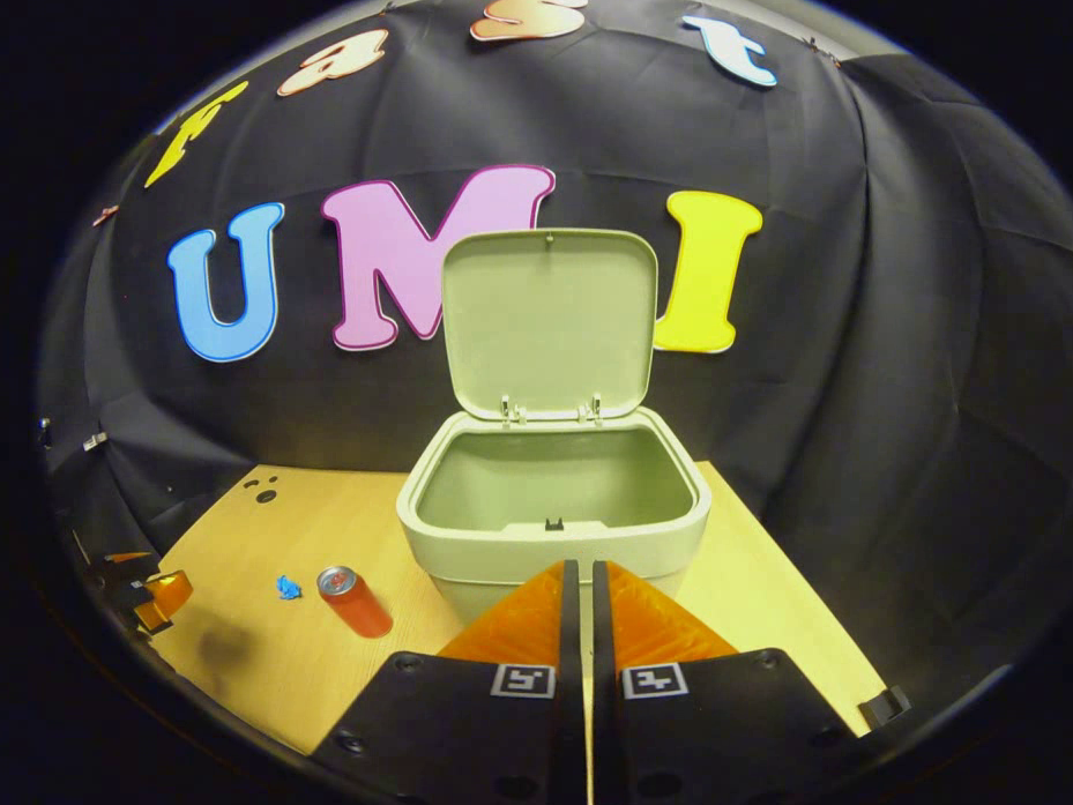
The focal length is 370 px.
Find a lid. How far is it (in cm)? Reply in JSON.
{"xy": [549, 288], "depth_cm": 29.8}
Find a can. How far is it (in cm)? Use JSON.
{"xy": [343, 588], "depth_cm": 29.3}
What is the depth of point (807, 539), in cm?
65.6
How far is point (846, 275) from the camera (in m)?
0.505
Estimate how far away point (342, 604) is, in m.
0.284
